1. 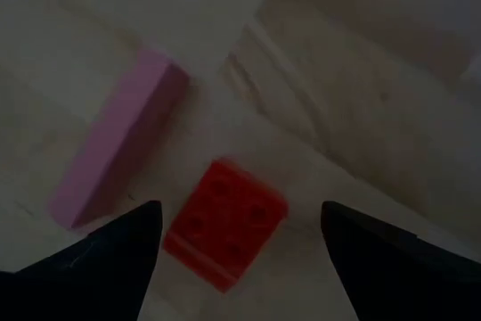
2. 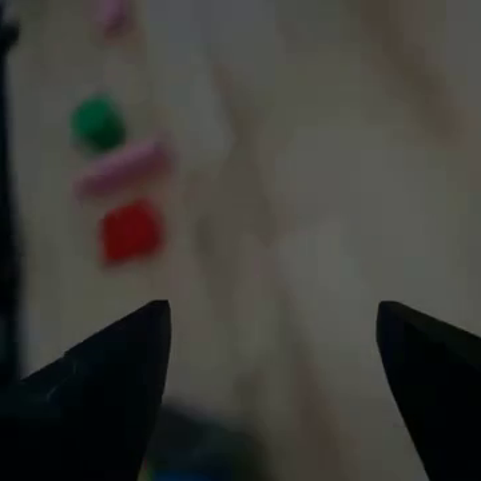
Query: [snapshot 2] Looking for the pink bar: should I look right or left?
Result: Left.
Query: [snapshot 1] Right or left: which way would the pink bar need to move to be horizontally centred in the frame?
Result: Right.
